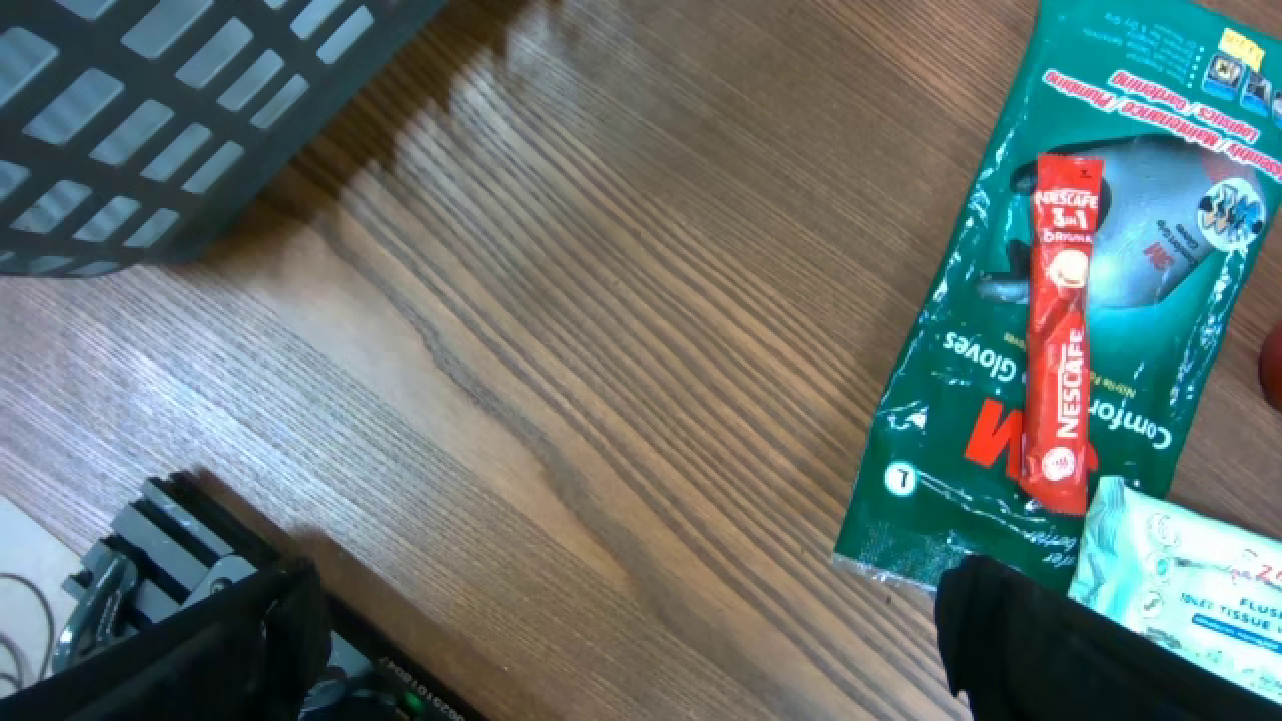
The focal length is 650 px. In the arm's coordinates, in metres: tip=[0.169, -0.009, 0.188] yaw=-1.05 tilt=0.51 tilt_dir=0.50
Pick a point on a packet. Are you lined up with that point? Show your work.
Packet: pixel (1142, 93)
Spot straight below the gripper: (633, 459)
Gap right in the image ≈ 0.224 m
Gap up in the image ≈ 0.165 m
Image right, in the arm's axes = (cos(yaw), sin(yaw)) = (cos(-1.05), sin(-1.05)) = (0.498, -0.867)
Image up, in the arm's axes = (-sin(yaw), cos(yaw)) = (0.867, 0.498)
Move = gap right × image right + gap up × image up = 0.224 × (0.498, -0.867) + 0.165 × (0.867, 0.498) = (0.255, -0.112) m
Goal = tip + move = (0.169, -0.009) + (0.255, -0.112) = (0.424, -0.121) m
Length of the move = √(0.255² + (-0.112)²) = 0.279 m
Lined up (within 0.02 m)? 0.279 ≥ 0.02, so no
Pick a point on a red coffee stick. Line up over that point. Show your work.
Red coffee stick: pixel (1066, 199)
Spot straight below the gripper: (633, 459)
Gap right in the image ≈ 0.187 m
Gap up in the image ≈ 0.117 m
Image right, in the arm's axes = (cos(yaw), sin(yaw)) = (cos(-1.05), sin(-1.05)) = (0.498, -0.867)
Image up, in the arm's axes = (-sin(yaw), cos(yaw)) = (0.867, 0.498)
Move = gap right × image right + gap up × image up = 0.187 × (0.498, -0.867) + 0.117 × (0.867, 0.498) = (0.195, -0.104) m
Goal = tip + move = (0.169, -0.009) + (0.195, -0.104) = (0.364, -0.113) m
Length of the move = √(0.195² + (-0.104)²) = 0.221 m
Lined up before moving (within 0.02 m)? 0.221 ≥ 0.02, so no
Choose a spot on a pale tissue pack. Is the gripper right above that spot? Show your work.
Pale tissue pack: pixel (1176, 573)
Spot straight below the gripper: (633, 459)
Gap right in the image ≈ 0.224 m
Gap up in the image ≈ -0.042 m
Image right, in the arm's axes = (cos(yaw), sin(yaw)) = (cos(-1.05), sin(-1.05)) = (0.498, -0.867)
Image up, in the arm's axes = (-sin(yaw), cos(yaw)) = (0.867, 0.498)
Move = gap right × image right + gap up × image up = 0.224 × (0.498, -0.867) + (-0.042) × (0.867, 0.498) = (0.075, -0.215) m
Goal = tip + move = (0.169, -0.009) + (0.075, -0.215) = (0.244, -0.224) m
Length of the move = √(0.075² + (-0.215)²) = 0.228 m
Lined up (within 0.02 m)? 0.228 ≥ 0.02, so no
